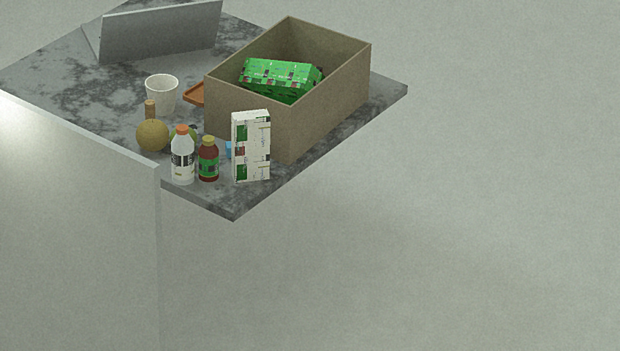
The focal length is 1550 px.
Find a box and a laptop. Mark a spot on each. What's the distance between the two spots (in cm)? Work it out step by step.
Box: at (279, 77), depth ≈ 391.2 cm
Laptop: at (153, 31), depth ≈ 415.0 cm
Gap in the image plane ≈ 36.9 cm
Depth gap = 415.0 - 391.2 = 23.8 cm
Straight-line distance = sqrt(gap in the image plane^2 + depth gap^2) = sqrt(36.9^2 + 23.8^2) = 43.9 cm
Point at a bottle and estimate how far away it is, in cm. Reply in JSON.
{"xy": [183, 156], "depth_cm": 370.4}
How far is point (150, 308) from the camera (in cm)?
354.9
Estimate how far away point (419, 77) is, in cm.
559.4
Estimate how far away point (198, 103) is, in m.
4.040
